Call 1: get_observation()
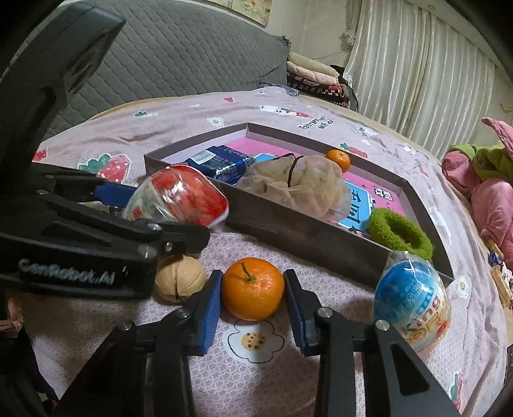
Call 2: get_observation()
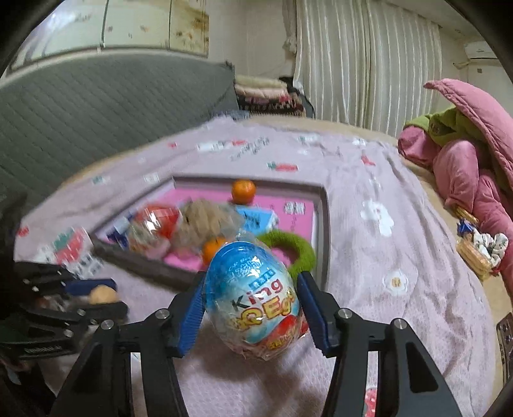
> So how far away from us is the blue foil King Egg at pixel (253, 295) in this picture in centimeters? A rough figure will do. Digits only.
9
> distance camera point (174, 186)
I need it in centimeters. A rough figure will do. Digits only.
38
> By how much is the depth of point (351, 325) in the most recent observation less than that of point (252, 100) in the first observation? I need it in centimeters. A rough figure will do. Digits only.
55
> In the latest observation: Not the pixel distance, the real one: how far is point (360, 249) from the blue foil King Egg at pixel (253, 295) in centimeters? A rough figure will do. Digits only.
18
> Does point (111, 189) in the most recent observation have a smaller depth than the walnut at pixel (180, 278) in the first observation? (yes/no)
No
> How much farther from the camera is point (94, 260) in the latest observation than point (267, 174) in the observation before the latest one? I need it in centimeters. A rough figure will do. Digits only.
5
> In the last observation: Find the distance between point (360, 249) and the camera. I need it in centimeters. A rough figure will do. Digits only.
21
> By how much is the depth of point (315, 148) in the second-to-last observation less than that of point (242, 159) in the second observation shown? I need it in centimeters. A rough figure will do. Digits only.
21
